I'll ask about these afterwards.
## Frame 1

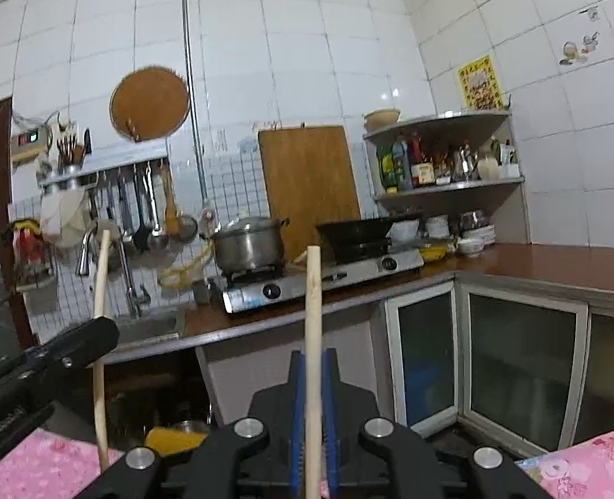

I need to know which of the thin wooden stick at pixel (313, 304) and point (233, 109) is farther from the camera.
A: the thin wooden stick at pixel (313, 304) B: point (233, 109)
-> B
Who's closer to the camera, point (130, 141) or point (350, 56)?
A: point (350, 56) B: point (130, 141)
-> B
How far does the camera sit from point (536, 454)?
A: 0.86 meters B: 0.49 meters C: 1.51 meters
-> A
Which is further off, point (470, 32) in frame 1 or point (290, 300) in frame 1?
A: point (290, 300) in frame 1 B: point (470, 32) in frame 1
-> B
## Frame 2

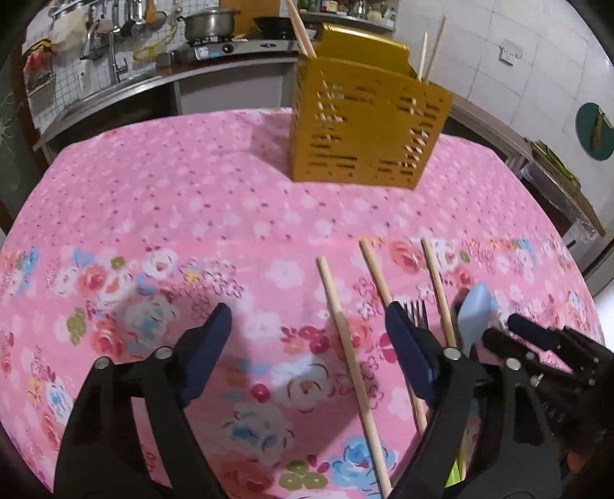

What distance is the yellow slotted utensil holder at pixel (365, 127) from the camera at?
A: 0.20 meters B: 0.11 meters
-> A
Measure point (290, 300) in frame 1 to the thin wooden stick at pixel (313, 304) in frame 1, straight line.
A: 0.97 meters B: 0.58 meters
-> A
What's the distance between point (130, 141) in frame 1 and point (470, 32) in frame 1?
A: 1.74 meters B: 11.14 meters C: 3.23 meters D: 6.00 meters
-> A
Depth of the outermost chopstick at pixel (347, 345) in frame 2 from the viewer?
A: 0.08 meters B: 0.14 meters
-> B
